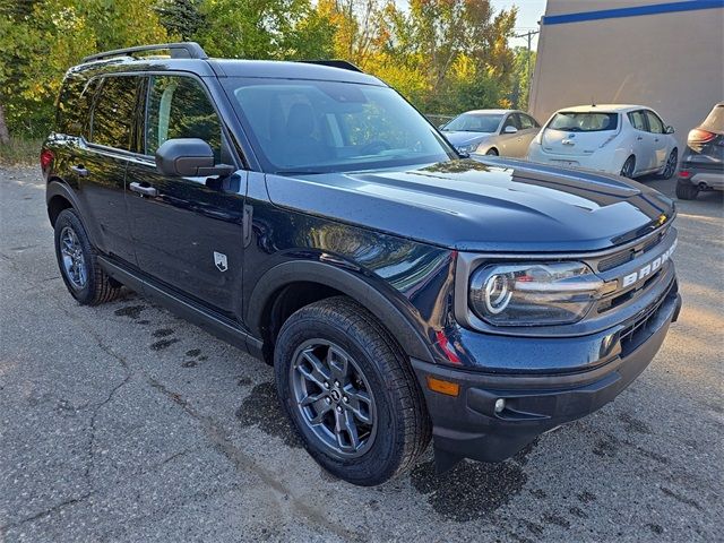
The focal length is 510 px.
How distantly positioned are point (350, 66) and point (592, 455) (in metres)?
3.05

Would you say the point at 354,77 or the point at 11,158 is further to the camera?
the point at 11,158

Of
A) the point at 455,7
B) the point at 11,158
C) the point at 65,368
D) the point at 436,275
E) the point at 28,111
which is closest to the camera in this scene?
the point at 436,275

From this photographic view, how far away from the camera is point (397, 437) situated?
2057 millimetres

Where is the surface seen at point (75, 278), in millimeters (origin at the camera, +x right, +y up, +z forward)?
(-2462, -63, 4402)

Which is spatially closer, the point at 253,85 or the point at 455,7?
the point at 253,85

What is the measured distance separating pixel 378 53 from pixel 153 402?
30318 mm

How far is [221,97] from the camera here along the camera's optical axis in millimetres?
2666

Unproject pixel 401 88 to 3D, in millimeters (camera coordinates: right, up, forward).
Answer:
(1689, 7905, 22188)

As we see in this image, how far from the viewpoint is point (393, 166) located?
2.81 m

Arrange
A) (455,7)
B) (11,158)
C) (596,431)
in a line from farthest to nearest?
1. (455,7)
2. (11,158)
3. (596,431)

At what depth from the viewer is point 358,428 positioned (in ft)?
7.63

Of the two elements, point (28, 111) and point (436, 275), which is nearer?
point (436, 275)

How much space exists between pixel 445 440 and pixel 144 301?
3373mm

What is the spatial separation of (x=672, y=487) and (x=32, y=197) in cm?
1008

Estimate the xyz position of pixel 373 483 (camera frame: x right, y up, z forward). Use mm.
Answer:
(51, -919, 2223)

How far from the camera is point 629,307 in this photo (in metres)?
2.05

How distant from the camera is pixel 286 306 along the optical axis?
101 inches

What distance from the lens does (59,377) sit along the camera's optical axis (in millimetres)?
3207

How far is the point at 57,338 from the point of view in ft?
12.2

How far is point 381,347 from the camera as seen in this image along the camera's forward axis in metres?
2.04

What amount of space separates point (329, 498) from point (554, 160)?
913 cm

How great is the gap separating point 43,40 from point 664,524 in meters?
15.3
